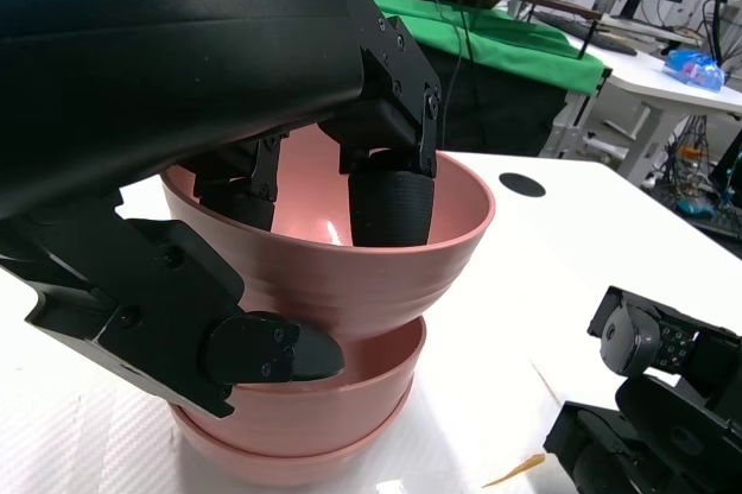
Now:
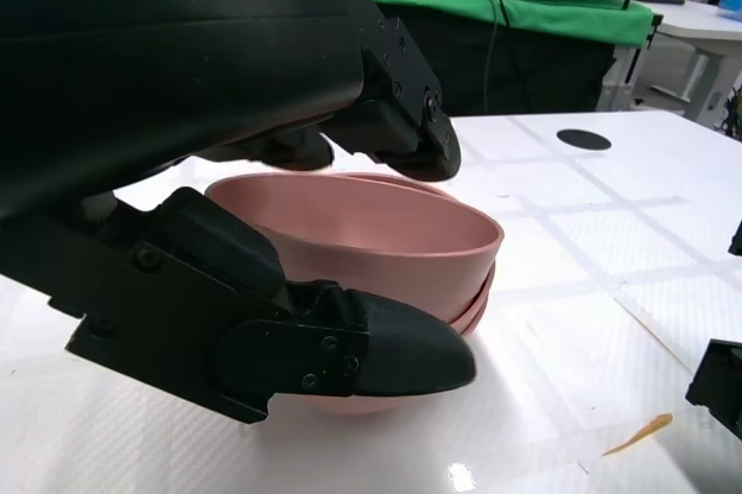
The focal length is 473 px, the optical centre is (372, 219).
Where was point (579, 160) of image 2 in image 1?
[514, 206]
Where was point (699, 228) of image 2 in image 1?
[605, 284]
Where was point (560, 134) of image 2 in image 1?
[502, 177]
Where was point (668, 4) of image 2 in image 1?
[623, 54]
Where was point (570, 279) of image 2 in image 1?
[485, 324]
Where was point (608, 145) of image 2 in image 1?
[542, 192]
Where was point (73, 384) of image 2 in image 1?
[16, 393]
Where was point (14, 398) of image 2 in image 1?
out of view
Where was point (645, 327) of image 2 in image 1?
[540, 374]
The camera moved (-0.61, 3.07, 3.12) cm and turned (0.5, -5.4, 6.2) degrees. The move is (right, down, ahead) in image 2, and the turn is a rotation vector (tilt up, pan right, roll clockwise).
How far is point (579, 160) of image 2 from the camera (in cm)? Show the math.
Same point in image 1: (514, 206)
Lens distortion: small
Corrected for the turn = (514, 206) rotated by (-0.5, 5.4, -6.2) degrees = (562, 192)
Shift in y = 192 - 160 = 32 px
Pixels from centre = 192 - 219 = -27 px
Depth = (focal length * move down - pixels from centre * move ahead) / shift = (473 * 3.07 - (-27) * 3.12) / 32 = (1452.11 - (-84.24)) / 32 = 1536.35 / 32 = 48.0 cm
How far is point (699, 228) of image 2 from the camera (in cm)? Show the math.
Same point in image 1: (605, 284)
Lens distortion: small
Corrected for the turn = (605, 284) rotated by (-0.5, 5.4, -6.2) degrees = (670, 262)
Shift in y = 262 - 228 = 34 px
Pixels from centre = 262 - 219 = 43 px
Depth = (focal length * move down - pixels from centre * move ahead) / shift = (473 * 3.07 - 43 * 3.12) / 34 = (1452.11 - 134.16) / 34 = 1317.95 / 34 = 38.8 cm
